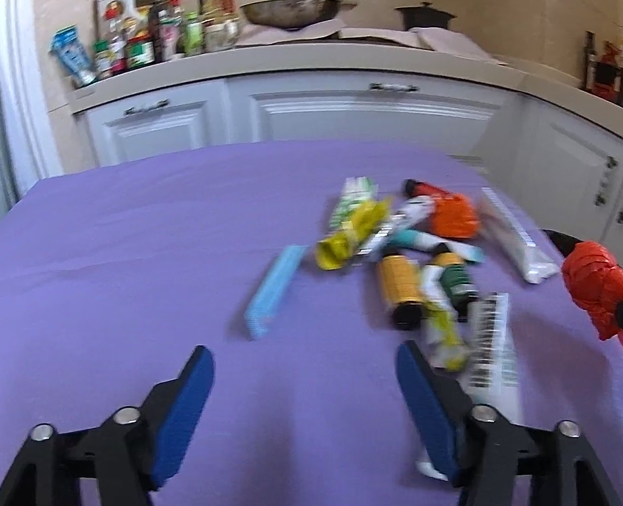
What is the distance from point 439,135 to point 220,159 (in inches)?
23.37

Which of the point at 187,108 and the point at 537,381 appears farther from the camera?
the point at 187,108

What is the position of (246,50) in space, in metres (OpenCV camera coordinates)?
(-0.140, -0.450, 0.599)

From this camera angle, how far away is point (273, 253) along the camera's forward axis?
10.43 inches

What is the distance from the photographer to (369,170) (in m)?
0.406

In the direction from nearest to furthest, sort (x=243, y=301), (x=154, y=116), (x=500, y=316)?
(x=500, y=316) < (x=243, y=301) < (x=154, y=116)

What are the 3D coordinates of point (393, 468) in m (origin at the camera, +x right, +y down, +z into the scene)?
(0.040, 0.101, 0.124)

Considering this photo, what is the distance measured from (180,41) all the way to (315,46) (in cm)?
46.4

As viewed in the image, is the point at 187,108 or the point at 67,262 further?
the point at 187,108

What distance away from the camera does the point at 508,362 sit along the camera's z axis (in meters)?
0.156

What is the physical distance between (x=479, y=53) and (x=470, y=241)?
0.830 metres

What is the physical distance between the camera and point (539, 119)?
0.660m

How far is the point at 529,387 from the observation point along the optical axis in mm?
149

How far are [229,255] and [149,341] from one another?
0.335 feet

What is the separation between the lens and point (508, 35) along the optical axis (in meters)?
0.782

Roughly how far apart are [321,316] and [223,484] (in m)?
0.121

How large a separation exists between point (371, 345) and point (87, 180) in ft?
1.679

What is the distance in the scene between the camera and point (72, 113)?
605mm

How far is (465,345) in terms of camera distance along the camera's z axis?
0.150 m

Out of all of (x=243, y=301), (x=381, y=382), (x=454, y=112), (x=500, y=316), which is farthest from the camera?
(x=454, y=112)

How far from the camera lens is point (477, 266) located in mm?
244

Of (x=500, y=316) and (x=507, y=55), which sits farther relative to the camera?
(x=507, y=55)

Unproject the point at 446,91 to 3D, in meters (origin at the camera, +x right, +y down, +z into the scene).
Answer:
(0.342, -0.412, 0.690)
